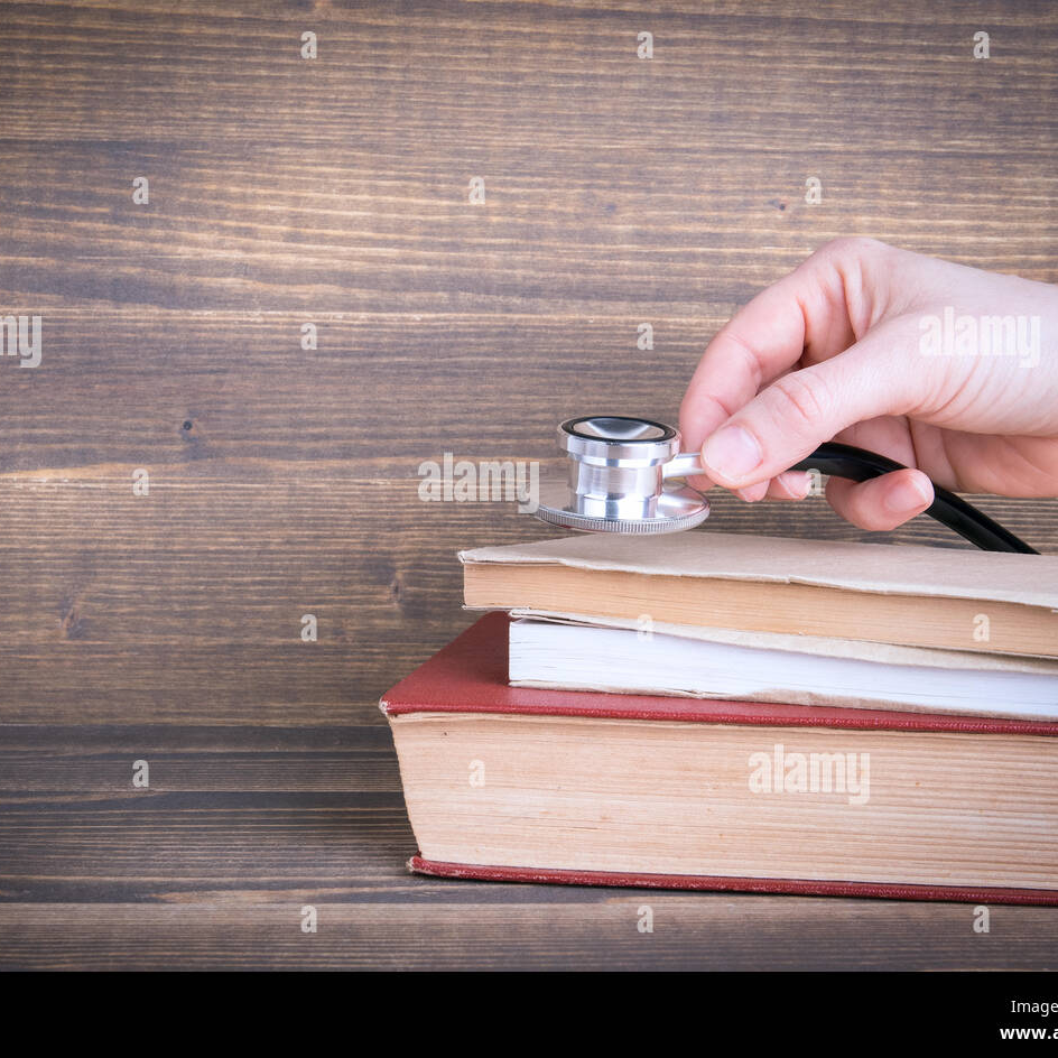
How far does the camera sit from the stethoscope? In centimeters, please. Approximately 43.2 cm.
